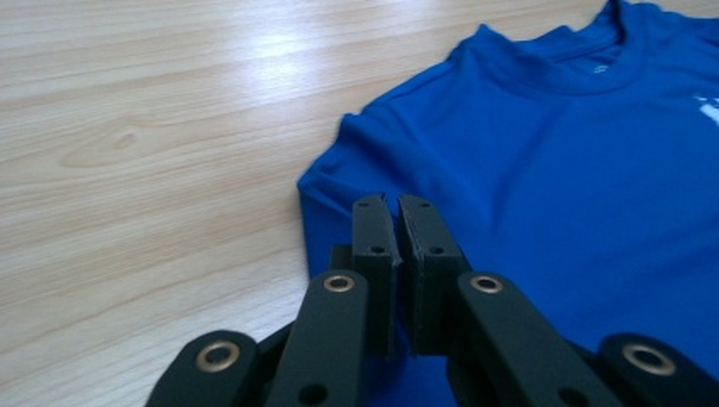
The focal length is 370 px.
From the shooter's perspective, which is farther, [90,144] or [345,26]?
[345,26]

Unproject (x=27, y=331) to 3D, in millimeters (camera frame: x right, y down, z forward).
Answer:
(-99, 38, 109)

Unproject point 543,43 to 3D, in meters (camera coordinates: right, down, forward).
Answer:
(0.115, -0.101, 0.229)

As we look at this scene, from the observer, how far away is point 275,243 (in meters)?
0.135

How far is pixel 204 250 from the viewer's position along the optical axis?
0.130 metres

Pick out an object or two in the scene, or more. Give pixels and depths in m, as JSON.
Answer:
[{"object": "ribbed round collar", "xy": [592, 65], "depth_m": 0.227}]

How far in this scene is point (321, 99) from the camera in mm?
181

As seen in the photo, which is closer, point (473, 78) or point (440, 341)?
point (440, 341)

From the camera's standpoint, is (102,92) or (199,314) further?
(102,92)

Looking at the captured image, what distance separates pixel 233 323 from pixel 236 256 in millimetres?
23

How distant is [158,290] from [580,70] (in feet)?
0.820

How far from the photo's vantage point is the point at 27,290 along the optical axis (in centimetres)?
11.5

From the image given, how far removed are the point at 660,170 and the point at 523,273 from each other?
0.352 feet

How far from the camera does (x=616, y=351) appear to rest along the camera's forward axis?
0.183ft

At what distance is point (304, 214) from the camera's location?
135mm

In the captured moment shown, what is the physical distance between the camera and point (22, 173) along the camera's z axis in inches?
5.45

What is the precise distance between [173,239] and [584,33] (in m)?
0.278

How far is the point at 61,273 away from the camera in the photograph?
0.393ft
